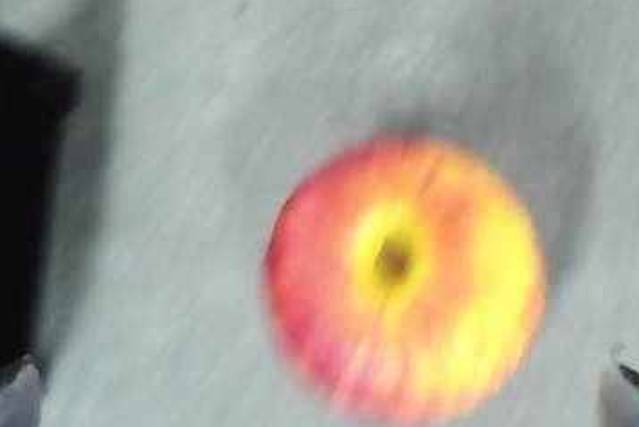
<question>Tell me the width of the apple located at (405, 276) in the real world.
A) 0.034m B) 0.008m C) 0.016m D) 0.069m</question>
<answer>D</answer>
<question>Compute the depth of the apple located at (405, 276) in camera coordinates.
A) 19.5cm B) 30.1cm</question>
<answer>A</answer>
